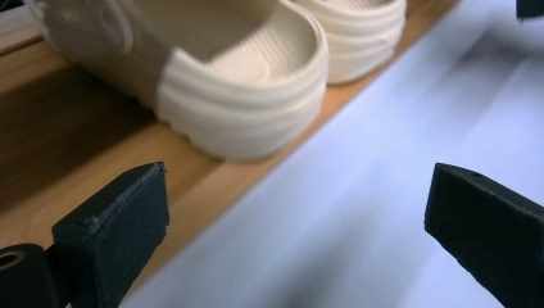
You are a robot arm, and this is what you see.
- the spot at (366, 185) distance from lens: 16.4 cm
- the spot at (421, 66) observed depth: 22.8 cm
- the spot at (449, 45) z-depth: 24.6 cm
